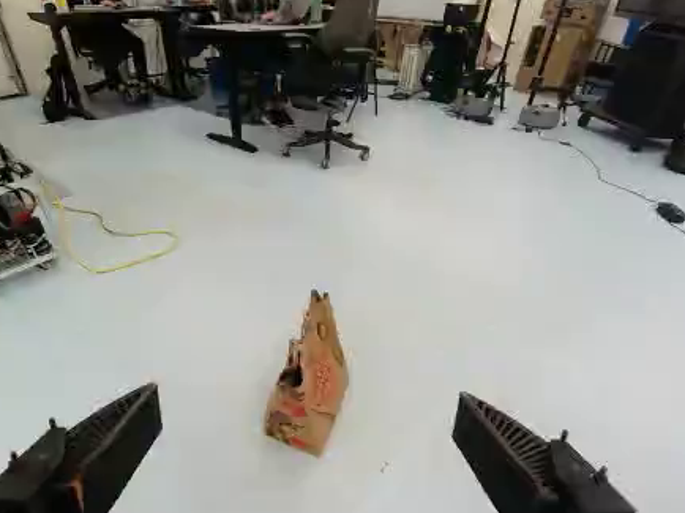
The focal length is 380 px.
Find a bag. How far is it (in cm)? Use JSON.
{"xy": [308, 395], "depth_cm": 97.2}
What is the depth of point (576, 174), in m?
2.874
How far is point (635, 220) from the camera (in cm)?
228.5
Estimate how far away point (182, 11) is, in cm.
348.9
